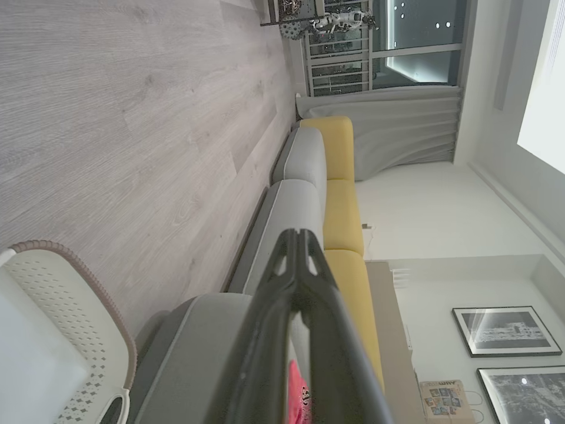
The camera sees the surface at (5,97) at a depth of 45 cm.
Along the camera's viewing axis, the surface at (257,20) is 194 cm out.
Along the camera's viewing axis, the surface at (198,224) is 105 cm out.
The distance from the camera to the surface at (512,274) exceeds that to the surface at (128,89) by 164 cm.
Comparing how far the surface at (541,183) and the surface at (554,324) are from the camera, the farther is the surface at (541,183).
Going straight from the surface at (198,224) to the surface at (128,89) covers 48 cm.
